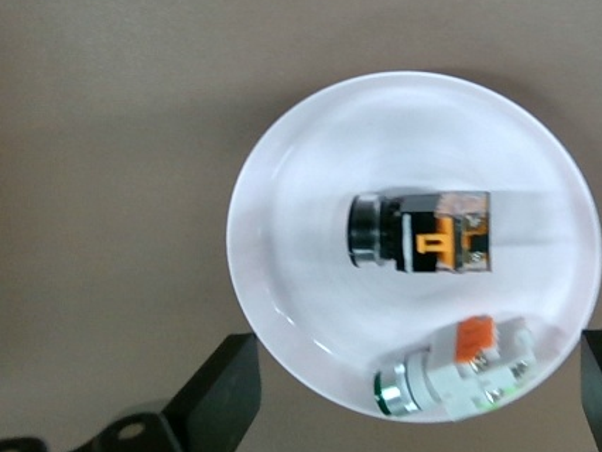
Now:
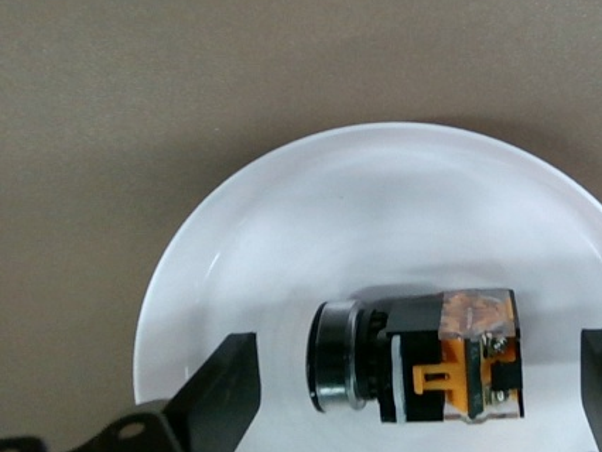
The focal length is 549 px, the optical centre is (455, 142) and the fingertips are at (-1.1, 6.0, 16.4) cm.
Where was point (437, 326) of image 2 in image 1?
[434, 209]
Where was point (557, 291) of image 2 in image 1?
[519, 193]
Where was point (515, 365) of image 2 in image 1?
[484, 236]
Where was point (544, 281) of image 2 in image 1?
[511, 186]
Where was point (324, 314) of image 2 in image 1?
[357, 203]
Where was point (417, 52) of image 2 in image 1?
[426, 21]
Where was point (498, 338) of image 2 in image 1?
[475, 218]
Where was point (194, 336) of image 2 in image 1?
[266, 219]
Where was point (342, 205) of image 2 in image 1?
[370, 129]
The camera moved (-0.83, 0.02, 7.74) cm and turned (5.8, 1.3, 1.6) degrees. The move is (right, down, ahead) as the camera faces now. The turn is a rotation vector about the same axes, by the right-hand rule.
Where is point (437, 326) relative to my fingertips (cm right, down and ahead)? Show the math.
Match in image 1: (434, 209)
Lens distortion: small
Without the rotation = (434, 209) rotated by (-5.8, -1.3, -1.6) degrees = (424, 267)
Parallax in y = 267 - 326 = -59 px
Pixels from centre = 267 - 142 = 125 px
Depth = (focal length × move down - pixels from centre × move ahead) / parallax = (549 × 0.02 - 125 × 7.74) / (-59) = (10.98 - 967.5) / (-59) = -956.52 / (-59) = 16.2 cm
Right of the camera = (x - centre x) × depth / focal length = (437 - 455) × 16.2 / 549 = -0.5 cm
Down from the camera = (y - centre y) × depth / focal length = (326 - 142) × 16.2 / 549 = 5.4 cm
From the fingertips = (right, down, depth) - fingertips = (-0.5, 5.4, 16.2) - (-1.1, 6.0, 16.4) = (0.6, -0.6, -0.2) cm
If I closed now, would that point be between the fingertips? yes
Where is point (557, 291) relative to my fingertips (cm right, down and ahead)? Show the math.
Match in image 1: (519, 193)
Lens distortion: small
Without the rotation = (519, 193) rotated by (-5.8, -1.3, -1.6) degrees = (509, 248)
Parallax in x = 509 - 557 = -48 px
Pixels from centre = 509 - 455 = 54 px
Depth = (focal length × move right - pixels from centre × move ahead) / parallax = (549 × (-0.83) - 54 × 7.74) / (-48) = (-455.67 - 417.96) / (-48) = -873.63 / (-48) = 18.2 cm
Right of the camera = (x - centre x) × depth / focal length = (557 - 455) × 18.2 / 549 = 3.4 cm
Down from the camera = (y - centre y) × depth / focal length = (291 - 142) × 18.2 / 549 = 4.9 cm
From the fingertips = (right, down, depth) - fingertips = (3.4, 4.9, 18.2) - (-1.1, 6.0, 16.4) = (4.5, -1.1, 1.8) cm
If I closed now, would that point be between the fingertips? no
